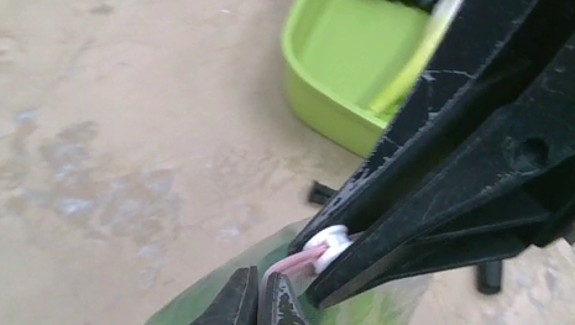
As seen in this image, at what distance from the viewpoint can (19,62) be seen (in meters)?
0.512

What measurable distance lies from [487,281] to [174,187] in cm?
30.6

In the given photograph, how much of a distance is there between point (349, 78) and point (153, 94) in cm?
22.3

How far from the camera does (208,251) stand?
0.456m

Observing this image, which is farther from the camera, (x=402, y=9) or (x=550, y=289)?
(x=402, y=9)

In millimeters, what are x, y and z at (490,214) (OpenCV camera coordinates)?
(61, 16, 161)

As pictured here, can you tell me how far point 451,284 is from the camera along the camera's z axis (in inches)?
19.88

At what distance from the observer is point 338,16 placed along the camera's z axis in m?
0.673

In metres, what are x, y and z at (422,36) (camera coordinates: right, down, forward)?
(0.173, -0.161, 0.696)

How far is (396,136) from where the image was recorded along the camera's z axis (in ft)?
0.523

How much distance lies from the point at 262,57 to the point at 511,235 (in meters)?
0.458

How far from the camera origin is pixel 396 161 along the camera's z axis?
159mm

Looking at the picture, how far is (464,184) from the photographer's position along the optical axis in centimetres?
14.4

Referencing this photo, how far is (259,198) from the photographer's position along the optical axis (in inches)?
19.67

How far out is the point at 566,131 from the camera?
128 mm

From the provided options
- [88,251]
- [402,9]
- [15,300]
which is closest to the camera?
[15,300]

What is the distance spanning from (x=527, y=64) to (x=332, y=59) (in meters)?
0.490

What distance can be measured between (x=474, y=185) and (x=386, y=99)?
0.433 meters

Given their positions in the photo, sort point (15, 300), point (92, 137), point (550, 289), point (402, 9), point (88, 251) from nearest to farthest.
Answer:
point (15, 300) → point (88, 251) → point (92, 137) → point (550, 289) → point (402, 9)

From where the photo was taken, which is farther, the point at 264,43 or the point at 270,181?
the point at 264,43

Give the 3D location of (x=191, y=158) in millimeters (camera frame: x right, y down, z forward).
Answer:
(-91, -3, 504)

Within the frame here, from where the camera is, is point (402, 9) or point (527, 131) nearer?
point (527, 131)

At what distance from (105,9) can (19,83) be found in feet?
0.435
